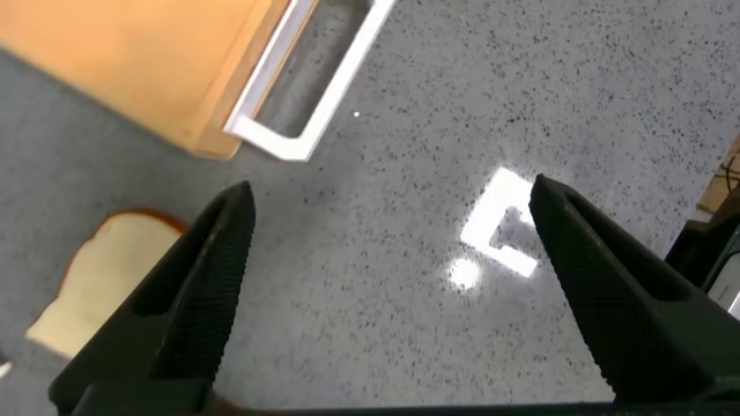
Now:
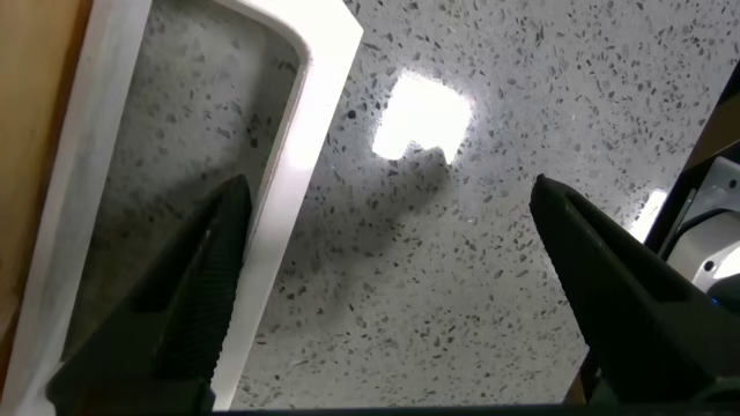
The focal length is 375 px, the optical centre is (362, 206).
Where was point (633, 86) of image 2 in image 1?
[668, 129]
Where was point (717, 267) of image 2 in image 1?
out of view
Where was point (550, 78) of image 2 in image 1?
[616, 118]
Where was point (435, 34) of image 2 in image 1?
[556, 90]
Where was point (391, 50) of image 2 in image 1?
[534, 95]
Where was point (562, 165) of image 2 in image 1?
[623, 166]
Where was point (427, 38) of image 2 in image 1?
[552, 92]
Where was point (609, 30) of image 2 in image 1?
[651, 99]
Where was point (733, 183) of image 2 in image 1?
out of view
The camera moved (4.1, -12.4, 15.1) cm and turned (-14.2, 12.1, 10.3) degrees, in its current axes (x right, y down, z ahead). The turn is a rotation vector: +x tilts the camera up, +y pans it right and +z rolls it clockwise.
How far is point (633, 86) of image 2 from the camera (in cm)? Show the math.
In image 1: (668, 129)
Lens distortion: small
Without the rotation = (668, 129) rotated by (14.2, -12.1, -10.3) degrees = (551, -4)
Parallax in y = -4 - 86 = -90 px
Pixels from centre = -4 - 206 = -210 px
Depth = (focal length * move down - pixels from centre * move ahead) / parallax = (375 * (-12.4) - (-210) * 15.1) / (-90) = (-4650 - (-3171)) / (-90) = -1479 / (-90) = 16.4 cm
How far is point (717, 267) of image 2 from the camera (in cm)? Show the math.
In image 1: out of view, so can't triangulate
Estimated depth ≈ 25.5 cm
